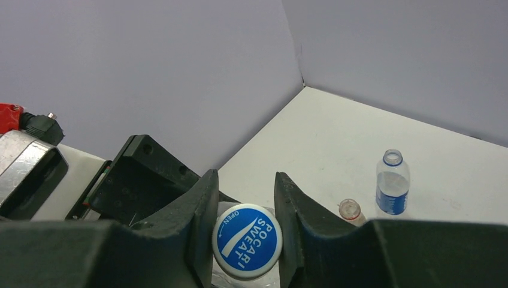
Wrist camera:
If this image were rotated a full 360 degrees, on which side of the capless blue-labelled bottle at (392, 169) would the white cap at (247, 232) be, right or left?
left
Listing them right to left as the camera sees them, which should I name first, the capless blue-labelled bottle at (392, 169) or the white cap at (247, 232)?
the capless blue-labelled bottle
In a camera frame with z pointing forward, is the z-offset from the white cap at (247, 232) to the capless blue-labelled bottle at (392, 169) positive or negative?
positive
